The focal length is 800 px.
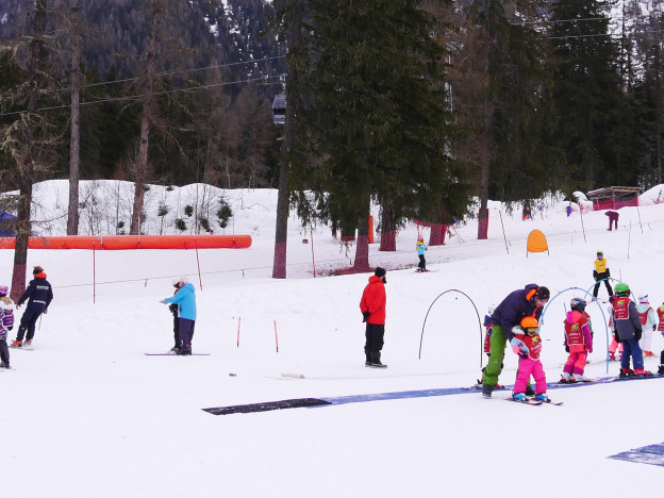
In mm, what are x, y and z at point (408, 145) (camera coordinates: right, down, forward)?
(2658, -3615, 27735)

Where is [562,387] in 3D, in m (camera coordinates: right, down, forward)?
(3.49, 2.10, 11.97)

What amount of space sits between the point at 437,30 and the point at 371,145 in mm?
7607

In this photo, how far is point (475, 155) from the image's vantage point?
36476mm

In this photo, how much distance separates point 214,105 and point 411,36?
163ft

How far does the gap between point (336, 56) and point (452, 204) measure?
6.81 m

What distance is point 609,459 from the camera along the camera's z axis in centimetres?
722

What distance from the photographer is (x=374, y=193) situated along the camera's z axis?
90.2 feet

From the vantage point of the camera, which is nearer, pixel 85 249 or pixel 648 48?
pixel 85 249

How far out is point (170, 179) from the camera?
67.5 meters

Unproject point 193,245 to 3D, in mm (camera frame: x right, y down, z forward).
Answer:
(-6377, -175, 37032)

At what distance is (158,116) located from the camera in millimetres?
37909

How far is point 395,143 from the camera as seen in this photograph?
2689cm

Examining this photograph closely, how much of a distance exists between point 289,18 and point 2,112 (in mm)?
9753

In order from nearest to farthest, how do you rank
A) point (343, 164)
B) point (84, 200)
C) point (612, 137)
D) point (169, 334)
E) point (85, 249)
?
point (169, 334) → point (343, 164) → point (85, 249) → point (84, 200) → point (612, 137)

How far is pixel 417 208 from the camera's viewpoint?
28.6 metres

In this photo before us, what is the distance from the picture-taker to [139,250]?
34.8m

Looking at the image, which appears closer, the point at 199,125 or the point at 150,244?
the point at 150,244

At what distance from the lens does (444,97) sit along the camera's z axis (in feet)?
93.6

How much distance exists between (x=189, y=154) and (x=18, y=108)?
3358cm

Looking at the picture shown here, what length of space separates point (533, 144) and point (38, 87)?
2292 cm

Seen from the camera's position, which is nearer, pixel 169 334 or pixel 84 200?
pixel 169 334

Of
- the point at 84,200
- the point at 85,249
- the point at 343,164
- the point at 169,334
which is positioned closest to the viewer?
the point at 169,334
